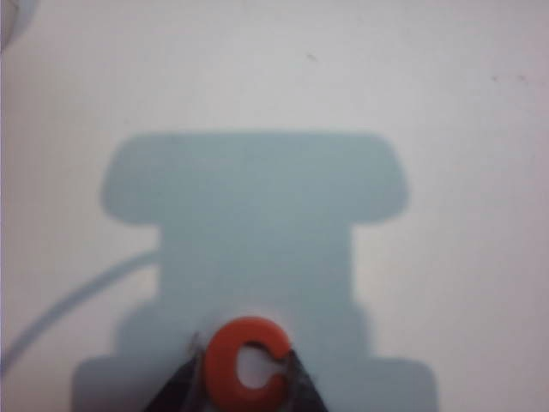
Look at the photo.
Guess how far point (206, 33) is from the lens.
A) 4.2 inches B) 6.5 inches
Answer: A) 4.2 inches
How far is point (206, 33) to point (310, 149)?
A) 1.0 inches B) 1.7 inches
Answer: B) 1.7 inches
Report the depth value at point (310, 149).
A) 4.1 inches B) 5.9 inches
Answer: A) 4.1 inches
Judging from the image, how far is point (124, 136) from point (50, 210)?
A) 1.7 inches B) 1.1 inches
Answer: B) 1.1 inches
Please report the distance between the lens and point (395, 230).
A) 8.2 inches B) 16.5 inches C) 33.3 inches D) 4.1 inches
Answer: D) 4.1 inches
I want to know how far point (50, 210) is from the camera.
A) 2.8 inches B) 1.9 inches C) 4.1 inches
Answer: C) 4.1 inches
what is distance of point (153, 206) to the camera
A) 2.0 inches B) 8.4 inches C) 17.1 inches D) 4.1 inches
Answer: D) 4.1 inches
